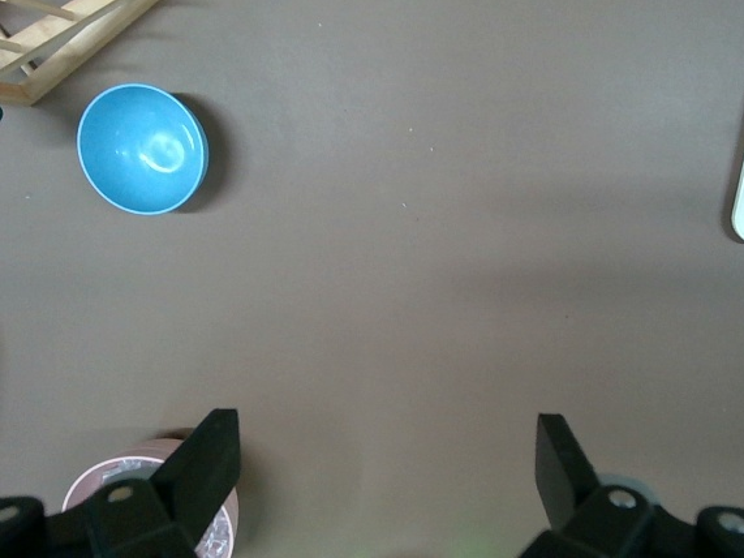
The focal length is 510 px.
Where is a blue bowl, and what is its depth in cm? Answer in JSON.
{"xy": [143, 146], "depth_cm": 56.3}
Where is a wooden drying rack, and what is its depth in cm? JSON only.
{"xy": [76, 29], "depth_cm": 51.3}
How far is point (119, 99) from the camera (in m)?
0.53
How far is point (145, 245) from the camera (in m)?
0.60
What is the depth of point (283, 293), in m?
0.61
